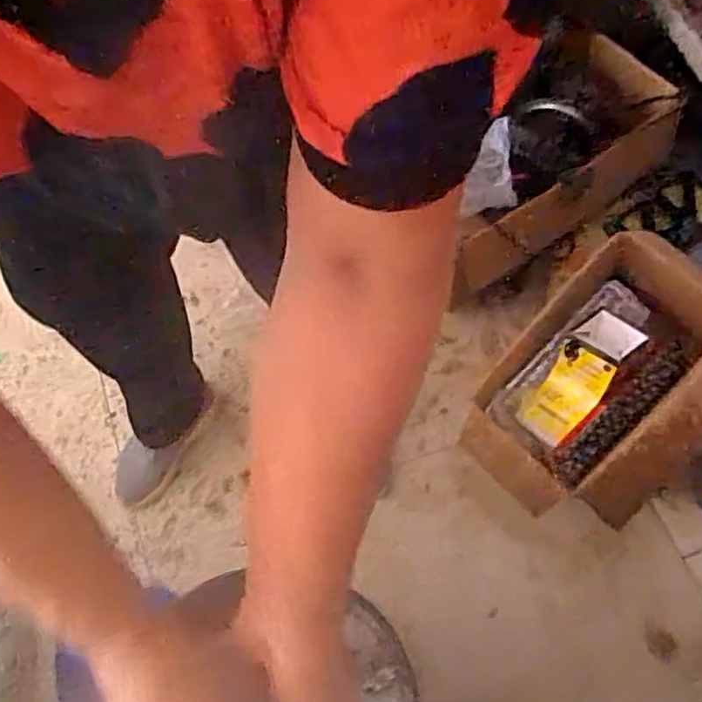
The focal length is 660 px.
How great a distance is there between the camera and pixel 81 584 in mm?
318

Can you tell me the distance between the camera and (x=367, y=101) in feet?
0.78

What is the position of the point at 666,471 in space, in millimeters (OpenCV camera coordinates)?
(458, 180, 924)

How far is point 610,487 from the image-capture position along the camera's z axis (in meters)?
0.89

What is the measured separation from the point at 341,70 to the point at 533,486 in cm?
77.1

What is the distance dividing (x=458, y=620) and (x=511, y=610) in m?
0.09

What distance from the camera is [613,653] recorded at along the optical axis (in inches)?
38.25

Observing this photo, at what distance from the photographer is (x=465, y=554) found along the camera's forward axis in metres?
1.08

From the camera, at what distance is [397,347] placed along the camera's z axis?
0.31m

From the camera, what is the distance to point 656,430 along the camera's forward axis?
907 mm

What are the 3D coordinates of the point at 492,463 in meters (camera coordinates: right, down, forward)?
(0.211, 0.173, 0.948)

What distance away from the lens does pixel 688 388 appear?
958 mm

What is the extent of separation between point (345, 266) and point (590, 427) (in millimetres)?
775

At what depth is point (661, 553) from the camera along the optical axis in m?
1.03

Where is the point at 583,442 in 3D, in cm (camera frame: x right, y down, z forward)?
(35.2, 14.5, 97.0)
